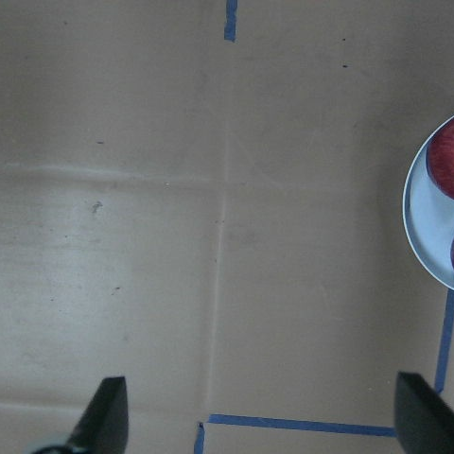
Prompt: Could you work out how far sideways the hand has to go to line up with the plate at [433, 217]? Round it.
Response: My estimate is 18 centimetres to the right.

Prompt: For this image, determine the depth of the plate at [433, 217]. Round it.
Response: The plate at [433, 217] sits about 41 centimetres away.

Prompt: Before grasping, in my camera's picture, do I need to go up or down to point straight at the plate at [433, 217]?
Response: Should be up.

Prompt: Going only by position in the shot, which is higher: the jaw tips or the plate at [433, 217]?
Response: The plate at [433, 217] is higher in the shot.

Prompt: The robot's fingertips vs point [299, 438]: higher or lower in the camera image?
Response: In the camera image, the robot's fingertips appear higher than point [299, 438].

